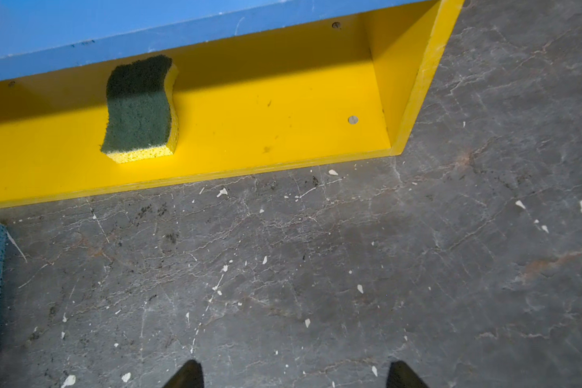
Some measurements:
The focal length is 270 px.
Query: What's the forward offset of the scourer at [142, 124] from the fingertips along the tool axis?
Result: around 21.6 centimetres
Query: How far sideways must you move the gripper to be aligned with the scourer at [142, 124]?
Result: 14.8 centimetres to the left
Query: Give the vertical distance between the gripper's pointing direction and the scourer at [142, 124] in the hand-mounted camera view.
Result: 4.9 centimetres up
